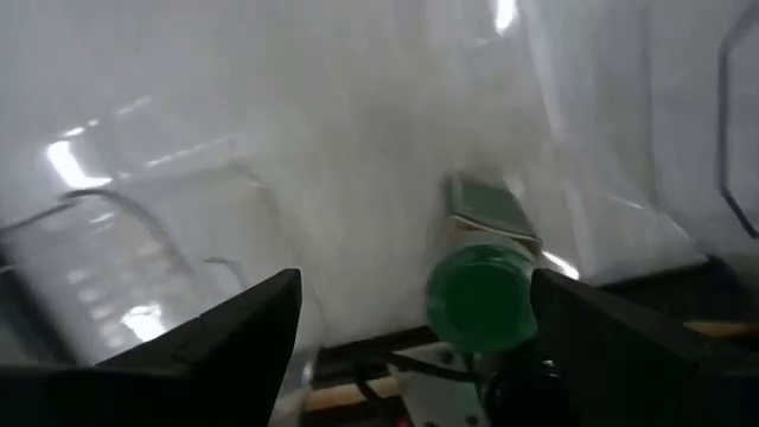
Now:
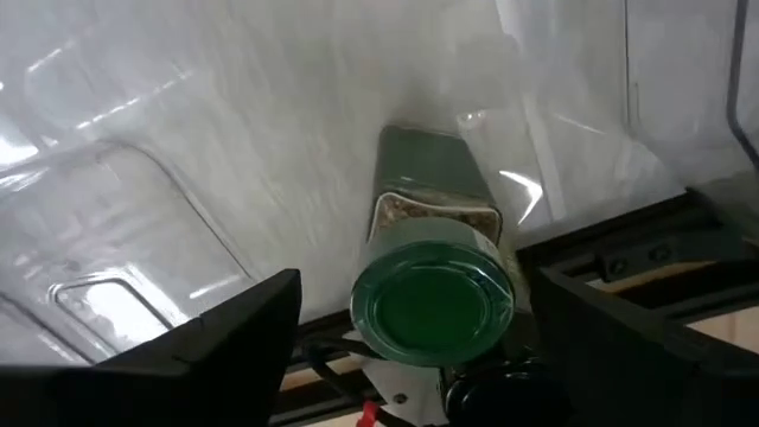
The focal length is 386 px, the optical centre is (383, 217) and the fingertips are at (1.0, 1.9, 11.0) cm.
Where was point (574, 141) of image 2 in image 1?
[604, 207]
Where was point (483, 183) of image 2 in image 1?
[527, 223]
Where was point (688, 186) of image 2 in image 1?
[709, 254]
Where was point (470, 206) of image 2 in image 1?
[517, 234]
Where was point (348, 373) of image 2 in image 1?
[387, 397]
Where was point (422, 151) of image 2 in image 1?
[479, 194]
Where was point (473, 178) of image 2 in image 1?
[520, 218]
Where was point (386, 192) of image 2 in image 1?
[452, 215]
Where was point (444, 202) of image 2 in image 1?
[496, 225]
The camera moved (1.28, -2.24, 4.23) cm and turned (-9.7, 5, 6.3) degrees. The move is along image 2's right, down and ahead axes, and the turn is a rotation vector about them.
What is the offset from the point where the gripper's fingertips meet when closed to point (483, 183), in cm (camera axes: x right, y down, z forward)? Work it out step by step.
Same point in image 1: (527, 223)
Lens distortion: small
Without the rotation = (527, 223) rotated by (9.7, -5, -6.3) degrees = (488, 144)
Shift in y = 144 − 183 = -39 px
Pixels from centre = 144 − 217 = -73 px
Depth = (focal length × move down − pixels from centre × move ahead) ÷ shift = (386 × (-2.24) − (-73) × 4.23) ÷ (-39) = (-864.64 − (-308.79)) ÷ (-39) = -555.85 ÷ (-39) = 14.3 cm
Right of the camera = (x − centre x) × depth ÷ focal length = (483 − 383) × 14.3 ÷ 386 = 3.7 cm
Down from the camera = (y − centre y) × depth ÷ focal length = (183 − 217) × 14.3 ÷ 386 = -1.3 cm
Offset = (right, down, depth) − fingertips = (3.7, -1.3, 14.3) − (1.0, 1.9, 11.0) = (2.7, -3.2, 3.3) cm
Between the fingers? no
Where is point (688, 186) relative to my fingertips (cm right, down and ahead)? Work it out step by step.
Same point in image 1: (709, 254)
Lens distortion: small
Without the rotation = (709, 254) rotated by (9.7, -5, -6.3) degrees = (655, 156)
Shift in x = 655 − 688 = -33 px
Pixels from centre = 655 − 383 = 272 px
Depth = (focal length × move right − pixels from centre × move ahead) ÷ shift = (386 × 1.28 − 272 × 4.23) ÷ (-33) = (494.08 − 1150.56) ÷ (-33) = -656.48 ÷ (-33) = 19.9 cm
Right of the camera ≈ 16.0 cm
Down from the camera ≈ -1.6 cm
Offset = (right, down, depth) − fingertips = (16.0, -1.6, 19.9) − (1.0, 1.9, 11.0) = (15.0, -3.5, 8.9) cm
Between the fingers? no
